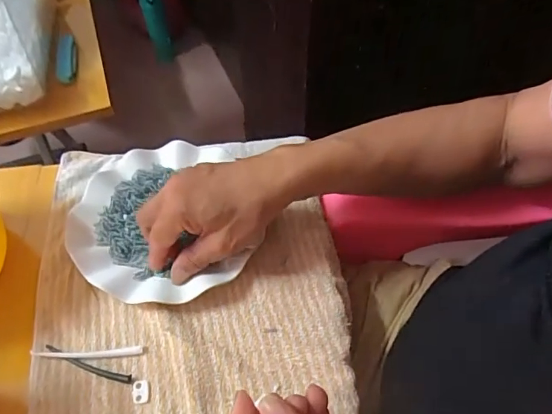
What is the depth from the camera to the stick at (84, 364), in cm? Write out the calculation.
Edges: (46, 349), (134, 381)
Real size across the line of sight: about 7.8 cm
Size in pixels = sqrt((134 - 46)^2 + (381 - 349)^2) = 94 px
Focal length: about 450 px
Distance from the camera = focal length * real size / size in pixels = 450 * 7.8 / 94 = 37.3 cm
